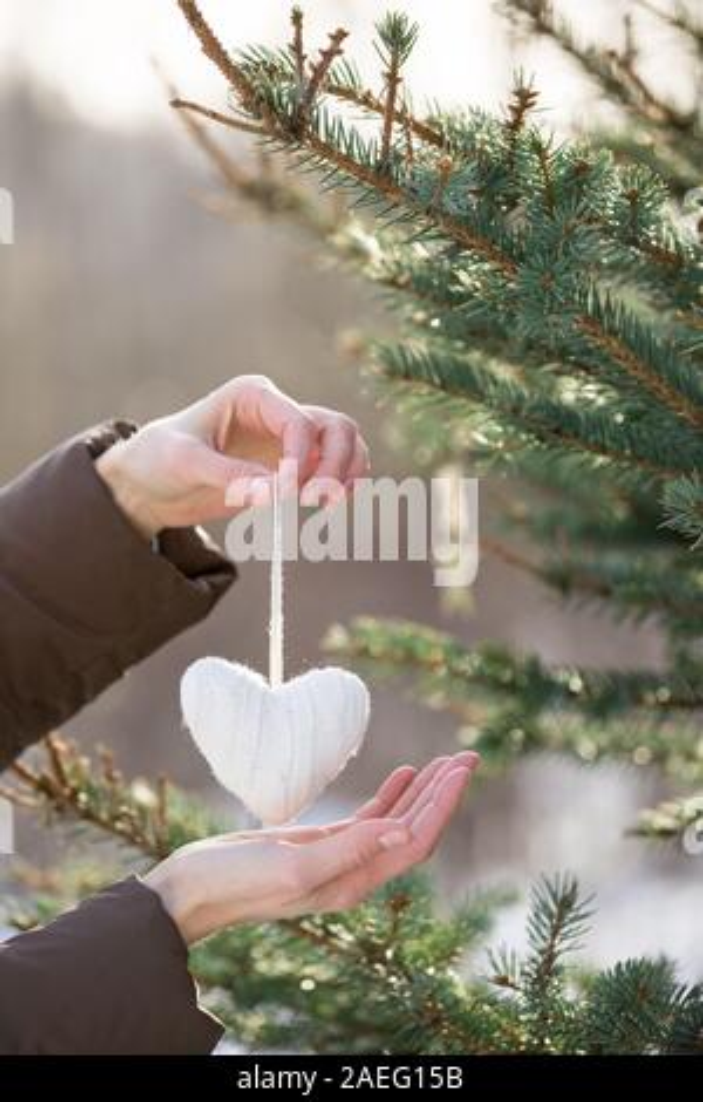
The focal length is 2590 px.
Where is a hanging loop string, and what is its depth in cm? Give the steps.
Location: (277, 589)
Endpoints: (275, 688), (277, 472)
Size in the image = √((277 − 275)² + (688 − 472)²) = 216 px
Real size ≈ 12.2 cm
Depth = focal length × real size / size in the image = 2590 × 12.2 / 216 = 146.3 cm
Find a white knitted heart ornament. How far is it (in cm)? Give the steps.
Location: (275, 718)
Endpoints: (275, 481), (284, 821)
Size in the image = √((284 − 275)² + (821 − 481)²) = 340 px
Real size ≈ 18.7 cm
Depth = focal length × real size / size in the image = 2590 × 18.7 / 340 = 142.4 cm
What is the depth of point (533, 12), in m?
1.621
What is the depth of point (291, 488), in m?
1.460
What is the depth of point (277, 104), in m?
1.328
